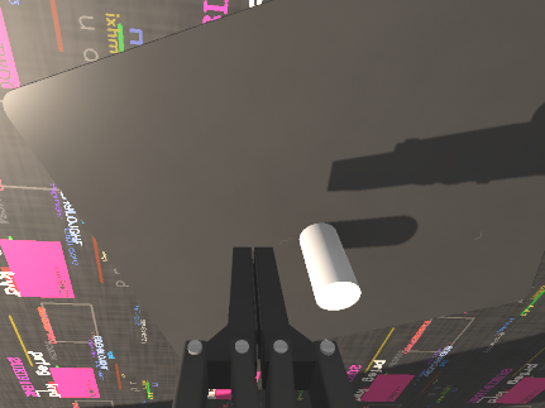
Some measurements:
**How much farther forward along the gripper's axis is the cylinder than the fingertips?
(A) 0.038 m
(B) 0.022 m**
B

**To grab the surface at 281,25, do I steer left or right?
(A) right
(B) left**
A

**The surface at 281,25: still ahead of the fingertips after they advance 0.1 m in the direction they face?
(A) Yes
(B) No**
B

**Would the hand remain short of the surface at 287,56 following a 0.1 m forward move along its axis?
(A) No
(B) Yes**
A

